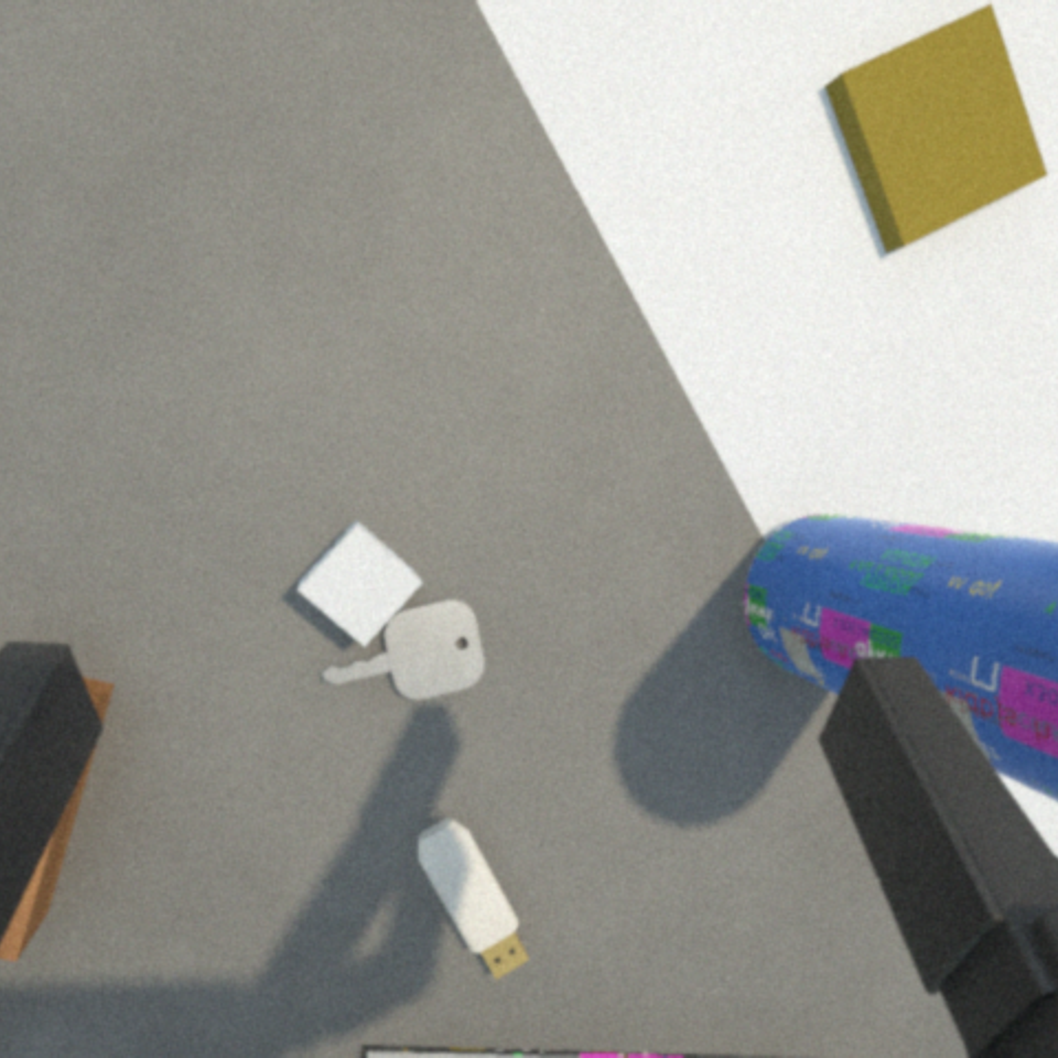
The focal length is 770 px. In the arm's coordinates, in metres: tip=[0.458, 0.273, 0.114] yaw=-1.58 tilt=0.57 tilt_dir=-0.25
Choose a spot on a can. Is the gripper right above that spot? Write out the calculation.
Can: at (1001, 649)
Where the gripper would land: (408, 578)
Gap right in the image ~ 0.109 m
Gap up in the image ~ 0.000 m
Image right, in the arm's axes = (cos(yaw), sin(yaw)) = (cos(-1.58), sin(-1.58)) = (-0.009, -1.000)
Image up, in the arm's axes = (-sin(yaw), cos(yaw)) = (1.000, -0.009)
Move = gap right * image right + gap up * image up = 0.109 * (-0.009, -1.000) + 0.000 * (1.000, -0.009) = (-0.001, -0.109) m
Goal = tip + move = (0.458, 0.273) + (-0.001, -0.109) = (0.457, 0.164) m
Length of the move = sqrt((-0.001)**2 + (-0.109)**2) = 0.109 m
Lined up (within 0.02 m)? 0.109 >= 0.02, so no
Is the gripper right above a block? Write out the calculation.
Block: at (360, 583)
Where the gripper would land: (408, 578)
Gap right in the image ~ -0.013 m
Gap up in the image ~ -0.001 m
Image right, in the arm's axes = (cos(yaw), sin(yaw)) = (cos(-1.58), sin(-1.58)) = (-0.009, -1.000)
Image up, in the arm's axes = (-sin(yaw), cos(yaw)) = (1.000, -0.009)
Move = gap right * image right + gap up * image up = -0.013 * (-0.009, -1.000) + (-0.001) * (1.000, -0.009) = (-0.001, 0.013) m
Goal = tip + move = (0.458, 0.273) + (-0.001, 0.013) = (0.457, 0.286) m
Length of the move = sqrt((-0.001)**2 + 0.013**2) = 0.013 m
Lined up (within 0.02 m)? 0.013 < 0.02, so yes
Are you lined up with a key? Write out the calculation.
Key: at (424, 651)
Where the gripper would land: (408, 578)
Gap right in the image ~ 0.006 m
Gap up in the image ~ -0.024 m
Image right, in the arm's axes = (cos(yaw), sin(yaw)) = (cos(-1.58), sin(-1.58)) = (-0.009, -1.000)
Image up, in the arm's axes = (-sin(yaw), cos(yaw)) = (1.000, -0.009)
Move = gap right * image right + gap up * image up = 0.006 * (-0.009, -1.000) + (-0.024) * (1.000, -0.009) = (-0.024, -0.006) m
Goal = tip + move = (0.458, 0.273) + (-0.024, -0.006) = (0.434, 0.267) m
Length of the move = sqrt((-0.024)**2 + (-0.006)**2) = 0.025 m
Lined up (within 0.02 m)? 0.025 >= 0.02, so no
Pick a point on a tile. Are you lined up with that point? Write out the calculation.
Tile: at (937, 128)
Where the gripper would land: (408, 578)
Gap right in the image ~ 0.162 m
Gap up in the image ~ 0.138 m
Image right, in the arm's axes = (cos(yaw), sin(yaw)) = (cos(-1.58), sin(-1.58)) = (-0.009, -1.000)
Image up, in the arm's axes = (-sin(yaw), cos(yaw)) = (1.000, -0.009)
Move = gap right * image right + gap up * image up = 0.162 * (-0.009, -1.000) + 0.138 * (1.000, -0.009) = (0.137, -0.163) m
Goal = tip + move = (0.458, 0.273) + (0.137, -0.163) = (0.595, 0.110) m
Length of the move = sqrt(0.137**2 + (-0.163)**2) = 0.213 m
Lined up (within 0.02 m)? 0.213 >= 0.02, so no
